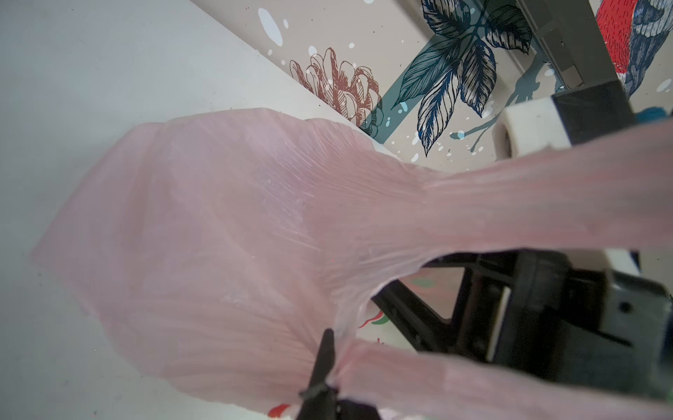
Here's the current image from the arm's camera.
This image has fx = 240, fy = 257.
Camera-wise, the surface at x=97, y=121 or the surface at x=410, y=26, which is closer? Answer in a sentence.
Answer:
Checking the surface at x=97, y=121 against the surface at x=410, y=26, the one with less depth is the surface at x=97, y=121.
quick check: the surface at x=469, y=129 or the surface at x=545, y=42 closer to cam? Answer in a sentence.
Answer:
Out of the surface at x=469, y=129 and the surface at x=545, y=42, closest to the camera is the surface at x=545, y=42.
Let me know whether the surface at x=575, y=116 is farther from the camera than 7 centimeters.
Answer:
Yes.
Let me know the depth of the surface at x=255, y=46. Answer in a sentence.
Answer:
Looking through the camera, the surface at x=255, y=46 is about 49.8 centimeters away.
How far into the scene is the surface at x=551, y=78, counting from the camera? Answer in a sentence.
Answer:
The distance from the camera to the surface at x=551, y=78 is 56.7 centimeters.
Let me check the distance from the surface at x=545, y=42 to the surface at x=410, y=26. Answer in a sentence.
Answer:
Measured point to point, the surface at x=545, y=42 and the surface at x=410, y=26 are 23.6 centimeters apart.
